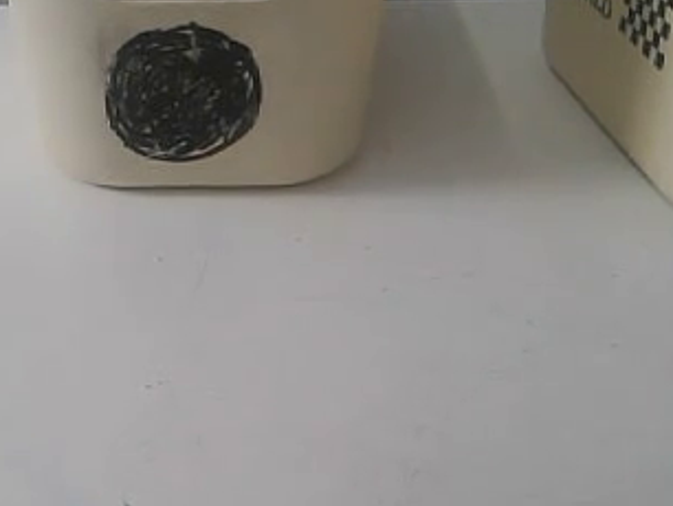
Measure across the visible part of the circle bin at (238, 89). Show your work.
Actual span ≈ 15.5 cm
Edge pixels: (14, 22), (379, 22)
Span in pixels = 379 - 14 = 365 px
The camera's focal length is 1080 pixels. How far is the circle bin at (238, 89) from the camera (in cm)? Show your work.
Distance from the camera = focal length * actual span / span in pixels = 1080 * 15.5 / 365 = 45.9 cm
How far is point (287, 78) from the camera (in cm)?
45.6
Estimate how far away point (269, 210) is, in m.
0.487
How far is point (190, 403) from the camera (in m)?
0.380
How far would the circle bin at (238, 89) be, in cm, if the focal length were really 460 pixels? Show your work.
Distance from the camera = focal length * actual span / span in pixels = 460 * 15.5 / 365 = 19.5 cm
